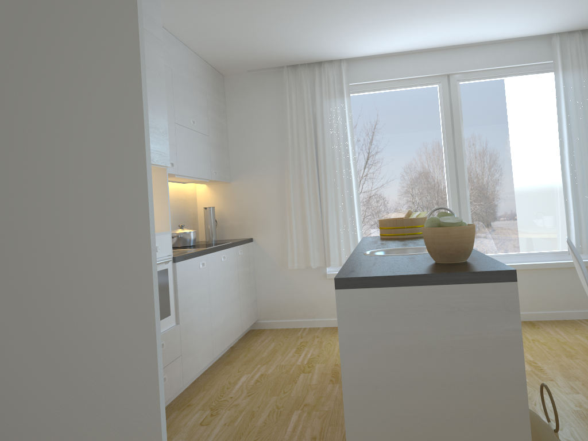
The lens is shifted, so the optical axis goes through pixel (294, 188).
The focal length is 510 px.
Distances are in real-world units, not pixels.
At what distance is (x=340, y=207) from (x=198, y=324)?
6.53 feet

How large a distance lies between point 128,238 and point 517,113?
4.85 meters

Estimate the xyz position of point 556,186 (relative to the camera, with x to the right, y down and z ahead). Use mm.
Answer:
(2543, -15, 4930)

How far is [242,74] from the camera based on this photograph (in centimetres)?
543

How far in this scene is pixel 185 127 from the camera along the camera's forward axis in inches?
168

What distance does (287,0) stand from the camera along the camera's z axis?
3.63m

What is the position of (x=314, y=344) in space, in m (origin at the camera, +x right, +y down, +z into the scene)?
(0.19, 1.39, 4.52)

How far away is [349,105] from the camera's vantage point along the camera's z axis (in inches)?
205

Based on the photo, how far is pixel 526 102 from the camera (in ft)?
16.4

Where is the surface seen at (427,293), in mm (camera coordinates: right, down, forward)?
(450, 353, 1714)

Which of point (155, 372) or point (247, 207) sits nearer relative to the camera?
point (155, 372)

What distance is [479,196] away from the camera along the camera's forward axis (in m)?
5.05

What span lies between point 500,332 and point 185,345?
2.33 m

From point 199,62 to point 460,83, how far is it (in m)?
2.59

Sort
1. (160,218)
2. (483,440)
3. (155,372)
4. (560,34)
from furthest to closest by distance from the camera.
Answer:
1. (560,34)
2. (160,218)
3. (483,440)
4. (155,372)

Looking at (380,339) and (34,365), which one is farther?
(380,339)

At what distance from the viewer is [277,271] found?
208 inches

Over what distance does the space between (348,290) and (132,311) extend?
961mm

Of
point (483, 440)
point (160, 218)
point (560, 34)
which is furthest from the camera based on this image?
point (560, 34)

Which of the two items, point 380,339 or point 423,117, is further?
point 423,117

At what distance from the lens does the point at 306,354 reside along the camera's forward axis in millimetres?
4235

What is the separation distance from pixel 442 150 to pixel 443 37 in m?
1.11

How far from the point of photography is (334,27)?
4240mm
